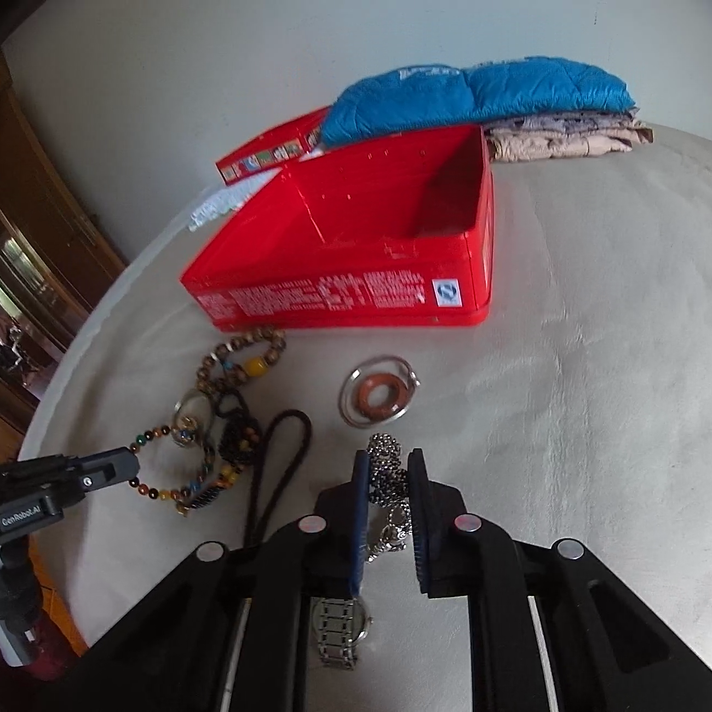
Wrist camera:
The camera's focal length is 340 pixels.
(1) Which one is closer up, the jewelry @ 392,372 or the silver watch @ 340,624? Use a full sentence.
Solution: Depth-wise, of the jewelry @ 392,372 and the silver watch @ 340,624, the nearer is the silver watch.
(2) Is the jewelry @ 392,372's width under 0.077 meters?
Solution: yep
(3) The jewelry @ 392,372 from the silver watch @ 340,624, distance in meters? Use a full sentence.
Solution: The estimated distance from the silver watch @ 340,624 to the jewelry @ 392,372 is 0.147 meters.
